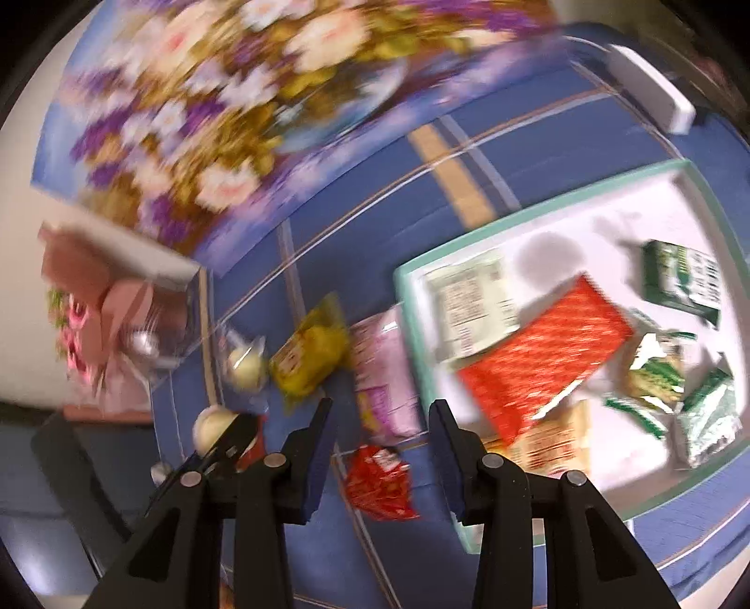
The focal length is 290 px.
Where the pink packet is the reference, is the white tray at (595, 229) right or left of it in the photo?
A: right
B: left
A: right
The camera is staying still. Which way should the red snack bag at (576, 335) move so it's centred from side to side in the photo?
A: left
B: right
A: left
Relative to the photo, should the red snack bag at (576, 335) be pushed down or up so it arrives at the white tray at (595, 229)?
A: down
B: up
B: up
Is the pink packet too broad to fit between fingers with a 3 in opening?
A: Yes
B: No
B: No
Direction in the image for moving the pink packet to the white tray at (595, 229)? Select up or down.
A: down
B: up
B: up
